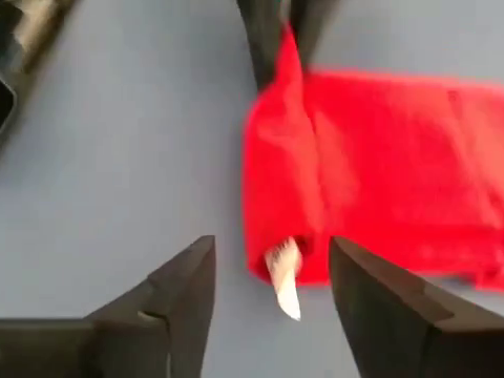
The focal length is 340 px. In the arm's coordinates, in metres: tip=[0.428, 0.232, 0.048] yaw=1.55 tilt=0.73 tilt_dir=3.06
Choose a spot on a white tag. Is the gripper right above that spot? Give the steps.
White tag: pixel (284, 276)
Going straight down, the gripper lands at: (263, 263)
Gap right in the picture ≈ 0.008 m
Gap up in the picture ≈ -0.005 m
Picture right, in the arm's axes = (cos(yaw), sin(yaw)) = (cos(1.55), sin(1.55)) = (0.021, 1.000)
Picture up, in the arm's axes = (-sin(yaw), cos(yaw)) = (-1.000, 0.021)
Move = gap right * picture right + gap up * picture up = 0.008 * (0.021, 1.000) + (-0.005) * (-1.000, 0.021) = (0.005, 0.008) m
New position = tip + move = (0.428, 0.232) + (0.005, 0.008) = (0.433, 0.240) m
Distance to move = sqrt(0.005^2 + 0.008^2) = 0.009 m
Lined up (within 0.02 m)? 0.009 < 0.02, so yes
